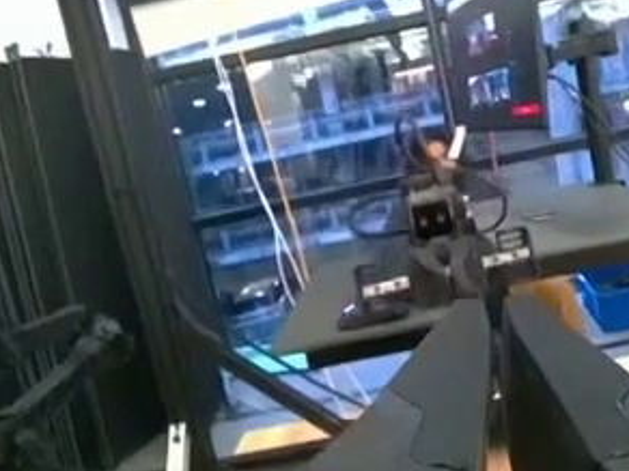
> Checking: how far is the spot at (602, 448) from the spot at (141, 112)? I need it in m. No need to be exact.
3.31 meters.
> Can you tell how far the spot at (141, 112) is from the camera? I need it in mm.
3226 millimeters.
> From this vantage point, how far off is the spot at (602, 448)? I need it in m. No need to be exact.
0.06 meters.
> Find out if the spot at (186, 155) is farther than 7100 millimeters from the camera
No.
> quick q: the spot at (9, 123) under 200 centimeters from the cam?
No.
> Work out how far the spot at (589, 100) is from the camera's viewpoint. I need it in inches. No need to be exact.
61 inches.
